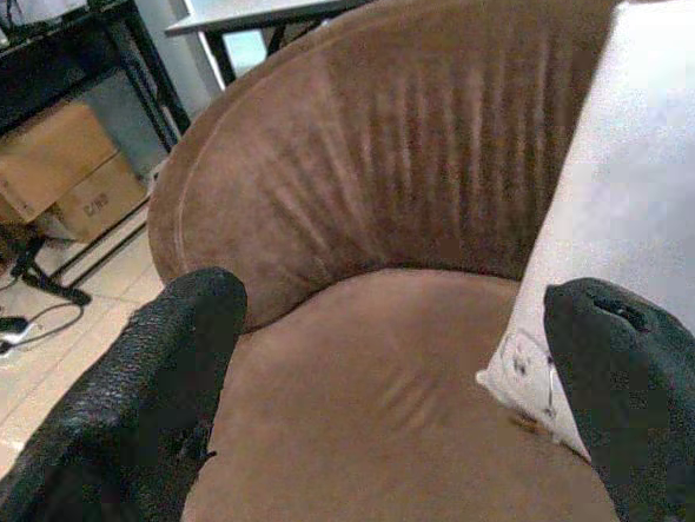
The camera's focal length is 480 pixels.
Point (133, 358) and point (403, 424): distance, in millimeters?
496 mm
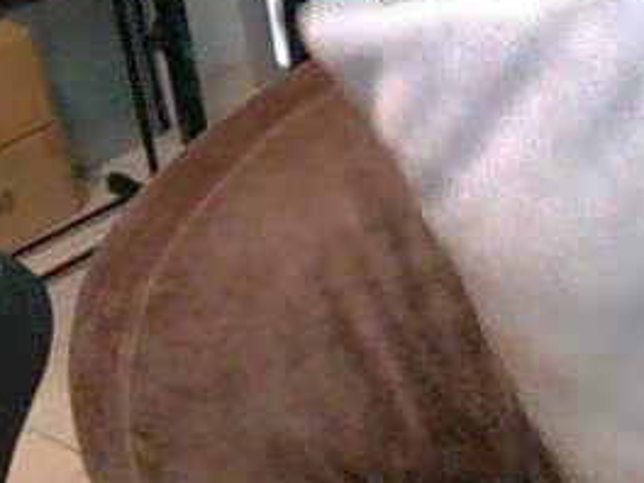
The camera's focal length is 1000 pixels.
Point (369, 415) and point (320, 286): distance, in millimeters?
95 mm
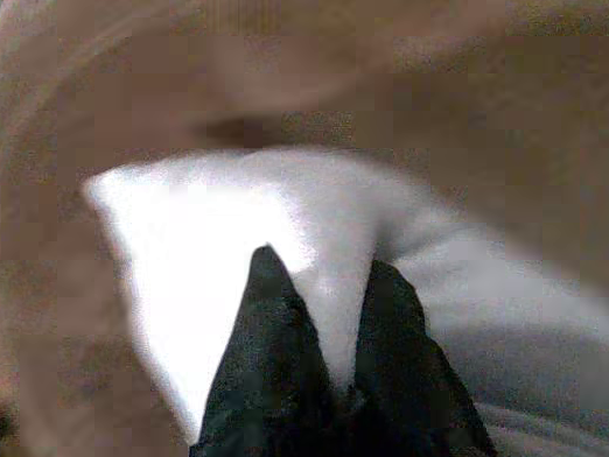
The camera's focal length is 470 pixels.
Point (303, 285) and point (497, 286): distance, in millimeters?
39 mm
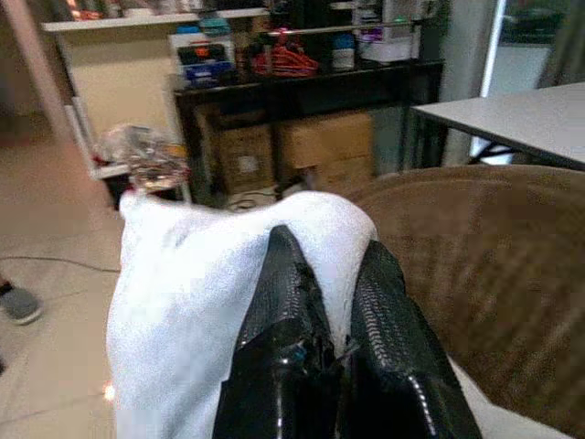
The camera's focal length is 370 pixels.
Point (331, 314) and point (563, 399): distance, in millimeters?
518 mm
